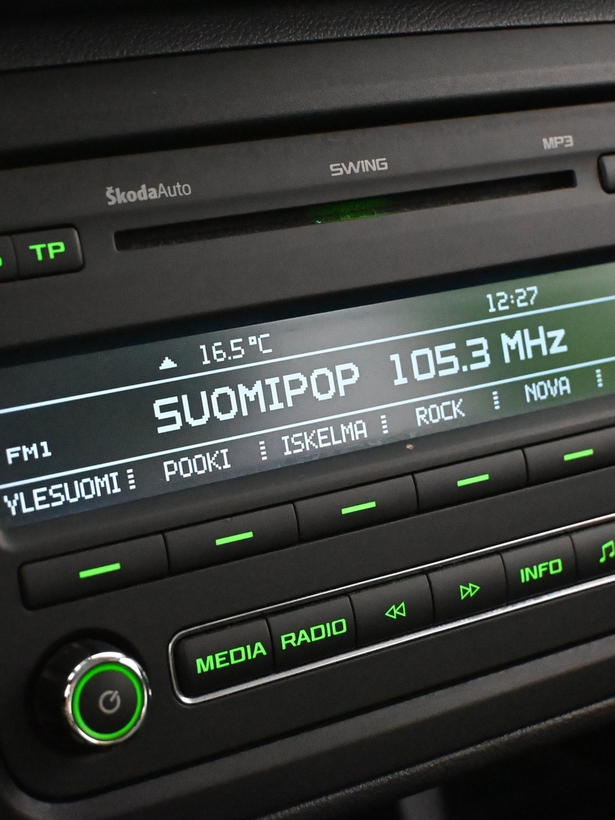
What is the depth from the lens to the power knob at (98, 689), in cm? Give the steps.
Edges: (34, 695), (149, 695)
Actual size across the view ≈ 2.4 cm
Size in the image = 149 - 34 = 115 px
Focal length ≈ 1600 px
Depth = focal length · actual size / size in the image = 1600 · 2.4 / 115 = 33.4 cm
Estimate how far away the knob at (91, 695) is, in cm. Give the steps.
Edges: (34, 695), (149, 695)
Actual size across the view ≈ 2.4 cm
Size in the image = 149 - 34 = 115 px
Depth = focal length · actual size / size in the image = 1600 · 2.4 / 115 = 33.4 cm
